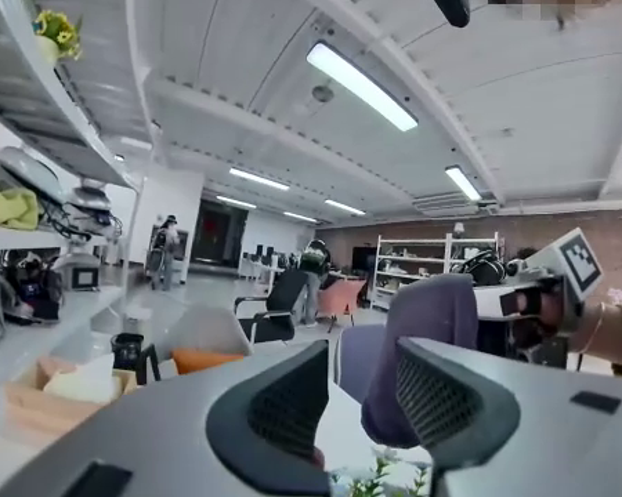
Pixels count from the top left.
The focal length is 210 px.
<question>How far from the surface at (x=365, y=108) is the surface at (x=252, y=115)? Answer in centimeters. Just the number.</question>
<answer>154</answer>
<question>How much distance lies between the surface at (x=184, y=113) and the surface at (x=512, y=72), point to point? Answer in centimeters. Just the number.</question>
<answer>413</answer>
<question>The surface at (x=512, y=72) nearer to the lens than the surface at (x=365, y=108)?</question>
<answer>yes</answer>
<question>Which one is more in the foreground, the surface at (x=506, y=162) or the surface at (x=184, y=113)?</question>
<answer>surface at (x=506, y=162)</answer>
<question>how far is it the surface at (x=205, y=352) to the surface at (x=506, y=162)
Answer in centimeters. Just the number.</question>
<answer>395</answer>
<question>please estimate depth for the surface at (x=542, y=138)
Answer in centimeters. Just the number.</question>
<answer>135</answer>
